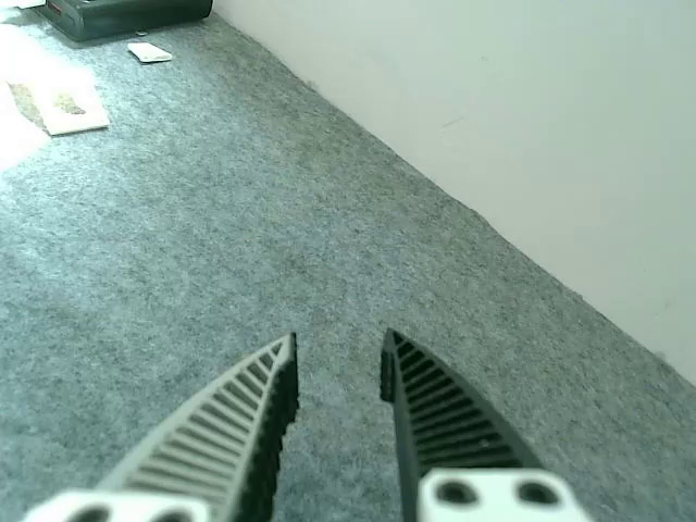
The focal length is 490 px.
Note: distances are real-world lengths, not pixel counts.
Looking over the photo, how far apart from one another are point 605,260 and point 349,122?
0.250 meters

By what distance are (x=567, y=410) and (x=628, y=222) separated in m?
0.157

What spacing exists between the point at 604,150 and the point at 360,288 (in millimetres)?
213

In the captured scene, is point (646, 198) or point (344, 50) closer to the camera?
point (646, 198)

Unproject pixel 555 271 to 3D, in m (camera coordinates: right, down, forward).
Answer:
(0.180, 0.008, 0.425)

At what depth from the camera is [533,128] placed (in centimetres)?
38.3

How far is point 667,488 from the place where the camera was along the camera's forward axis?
1.026ft

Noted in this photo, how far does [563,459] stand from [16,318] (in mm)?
297

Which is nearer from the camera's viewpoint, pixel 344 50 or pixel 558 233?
pixel 558 233

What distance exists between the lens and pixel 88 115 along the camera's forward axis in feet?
1.024

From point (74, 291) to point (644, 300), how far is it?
1.326 ft

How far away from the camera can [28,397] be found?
0.637ft

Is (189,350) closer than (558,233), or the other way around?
(189,350)

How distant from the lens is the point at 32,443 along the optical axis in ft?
0.605

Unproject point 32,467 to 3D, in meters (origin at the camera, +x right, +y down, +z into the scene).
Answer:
(-0.115, 0.075, 0.179)

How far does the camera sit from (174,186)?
0.998ft

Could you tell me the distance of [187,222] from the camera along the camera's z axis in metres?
0.290

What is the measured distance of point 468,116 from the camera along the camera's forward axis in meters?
0.405

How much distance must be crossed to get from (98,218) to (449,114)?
0.930 feet

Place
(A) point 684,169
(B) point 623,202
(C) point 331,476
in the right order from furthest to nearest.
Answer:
(B) point 623,202, (A) point 684,169, (C) point 331,476

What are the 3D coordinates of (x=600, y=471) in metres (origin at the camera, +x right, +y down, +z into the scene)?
(0.154, 0.127, 0.298)

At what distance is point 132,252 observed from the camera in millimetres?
259

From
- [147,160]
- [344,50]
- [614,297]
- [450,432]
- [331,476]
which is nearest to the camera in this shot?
[450,432]
